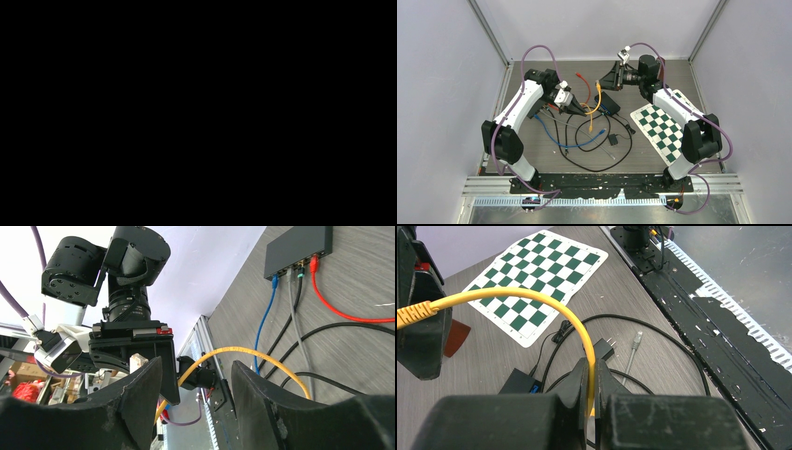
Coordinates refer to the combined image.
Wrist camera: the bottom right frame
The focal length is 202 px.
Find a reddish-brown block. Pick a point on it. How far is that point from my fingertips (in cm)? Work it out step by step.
Where the fingertips would meet: at (589, 363), depth ≈ 14.9 cm
Reddish-brown block: at (456, 337), depth ≈ 51.0 cm
Forward = object depth - fingertip depth = 51.0 - 14.9 = 36.1 cm
Right of the fingertips ≈ -34.9 cm
Down from the fingertips ≈ -2.1 cm
Distance = sqrt(forward^2 + right^2 + down^2) = sqrt(36.1^2 + (-34.9)^2 + (-2.1)^2) = 50.3 cm
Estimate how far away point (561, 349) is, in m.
0.453
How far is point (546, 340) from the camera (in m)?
0.474
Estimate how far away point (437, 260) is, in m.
0.646
